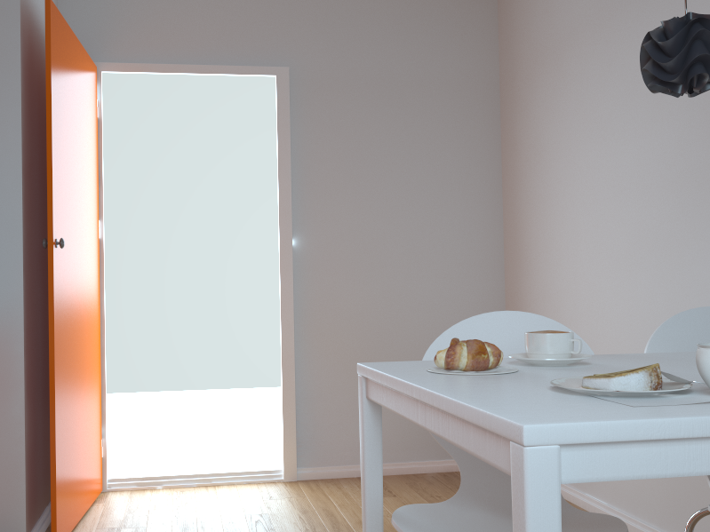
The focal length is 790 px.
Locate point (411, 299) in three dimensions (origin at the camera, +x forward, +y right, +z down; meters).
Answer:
(4.05, 0.29, 0.17)

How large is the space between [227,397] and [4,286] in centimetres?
1293

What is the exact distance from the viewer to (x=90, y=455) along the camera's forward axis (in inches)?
133

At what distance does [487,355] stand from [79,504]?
7.61ft

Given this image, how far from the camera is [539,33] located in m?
3.74

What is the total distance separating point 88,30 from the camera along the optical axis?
12.3ft

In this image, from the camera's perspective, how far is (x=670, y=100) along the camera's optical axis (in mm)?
2787

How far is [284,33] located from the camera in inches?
156

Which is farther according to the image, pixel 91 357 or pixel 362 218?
pixel 362 218

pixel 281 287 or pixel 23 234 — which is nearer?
pixel 23 234

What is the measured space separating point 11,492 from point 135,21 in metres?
2.27

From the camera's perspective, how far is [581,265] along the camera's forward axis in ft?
11.1

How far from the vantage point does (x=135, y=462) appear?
371 inches

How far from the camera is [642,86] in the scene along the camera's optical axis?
9.66 feet

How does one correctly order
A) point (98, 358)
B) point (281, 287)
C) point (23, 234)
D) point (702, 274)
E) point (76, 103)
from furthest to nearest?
point (281, 287)
point (98, 358)
point (76, 103)
point (23, 234)
point (702, 274)

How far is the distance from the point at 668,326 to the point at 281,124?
2388mm

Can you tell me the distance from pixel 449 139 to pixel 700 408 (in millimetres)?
3247

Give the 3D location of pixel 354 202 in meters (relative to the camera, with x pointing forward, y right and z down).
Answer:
(4.01, -0.01, -0.32)

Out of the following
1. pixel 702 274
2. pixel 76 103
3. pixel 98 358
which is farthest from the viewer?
pixel 98 358

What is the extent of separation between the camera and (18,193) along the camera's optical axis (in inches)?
110

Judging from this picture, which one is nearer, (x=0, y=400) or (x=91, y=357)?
(x=0, y=400)

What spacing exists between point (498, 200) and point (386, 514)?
1760 millimetres

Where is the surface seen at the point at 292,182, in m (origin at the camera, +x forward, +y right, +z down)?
(3.94, -0.31, -0.42)
